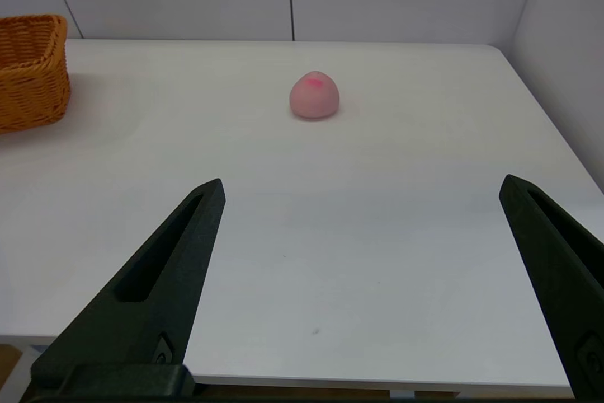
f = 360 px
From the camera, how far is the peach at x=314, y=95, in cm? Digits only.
45.2

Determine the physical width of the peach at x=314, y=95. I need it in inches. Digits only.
2.5

